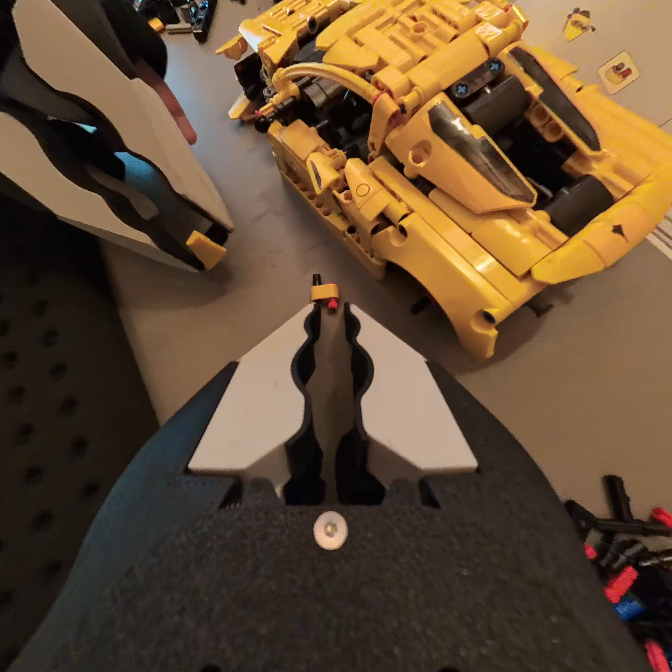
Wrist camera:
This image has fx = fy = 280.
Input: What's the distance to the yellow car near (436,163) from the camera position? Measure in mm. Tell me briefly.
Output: About 108 mm from the camera.
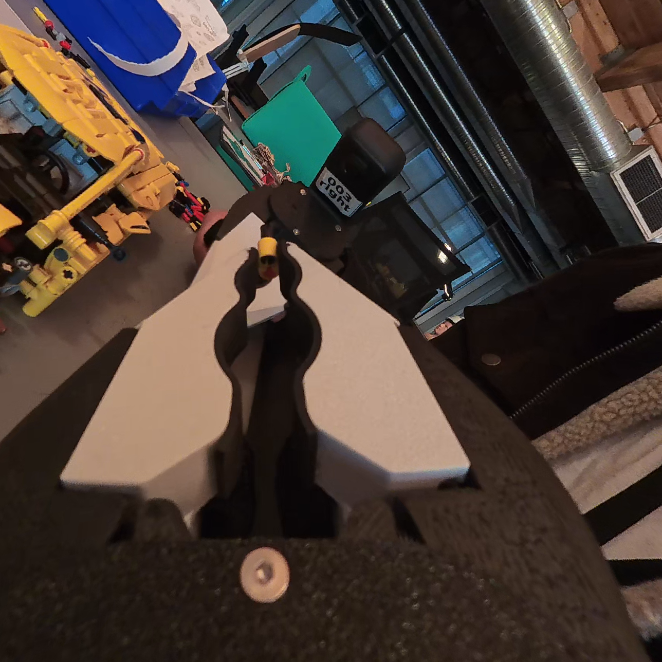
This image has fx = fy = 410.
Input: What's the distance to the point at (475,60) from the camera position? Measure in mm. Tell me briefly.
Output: About 4914 mm from the camera.
